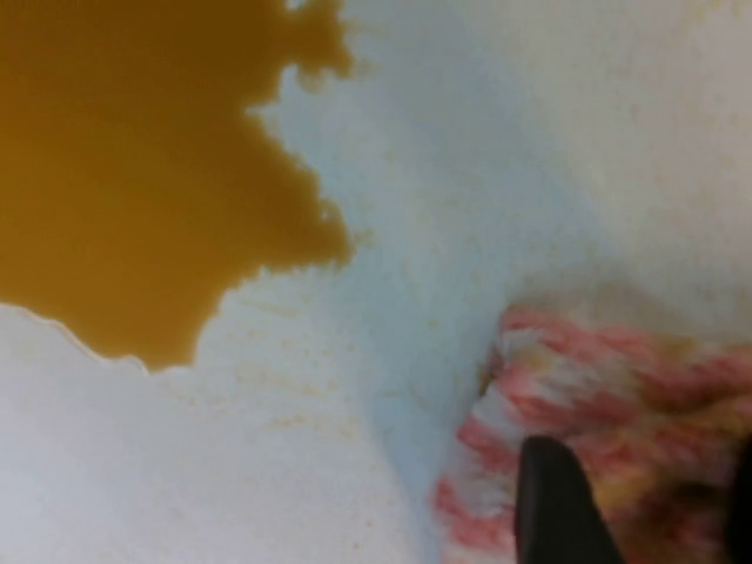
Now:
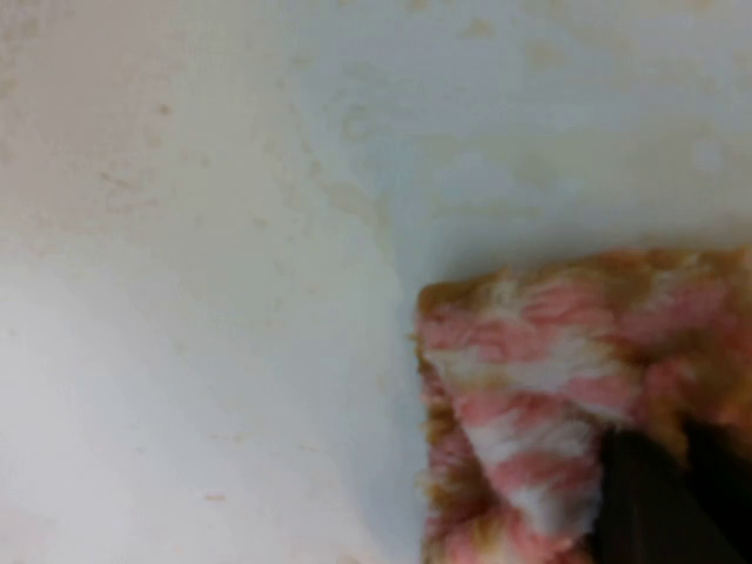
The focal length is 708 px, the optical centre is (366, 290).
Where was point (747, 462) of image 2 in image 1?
on the gripper
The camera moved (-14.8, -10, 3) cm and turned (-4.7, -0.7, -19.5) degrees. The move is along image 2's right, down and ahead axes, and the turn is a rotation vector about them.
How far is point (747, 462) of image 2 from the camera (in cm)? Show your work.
Match in image 1: it moves with the camera, so can't triangulate
Depth by eye ~ 10.2 cm
